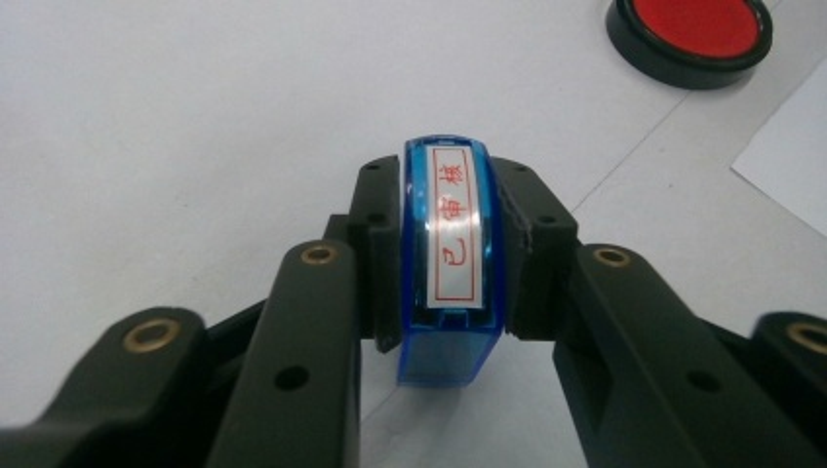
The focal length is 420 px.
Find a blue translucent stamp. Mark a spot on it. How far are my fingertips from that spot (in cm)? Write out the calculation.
Where the fingertips would meet: at (432, 215), depth ~ 10.8 cm
Blue translucent stamp: at (451, 236), depth ~ 9.7 cm
Forward = object depth - fingertip depth = 9.7 - 10.8 = -1.1 cm
Right of the fingertips ~ 0.4 cm
Down from the fingertips ~ 0.5 cm
Distance = sqrt(forward**2 + right**2 + down**2) = sqrt((-1.1)**2 + 0.4**2 + 0.5**2) = 1.3 cm
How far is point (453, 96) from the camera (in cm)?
17.5
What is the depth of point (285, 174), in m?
0.15
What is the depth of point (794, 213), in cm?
16.1
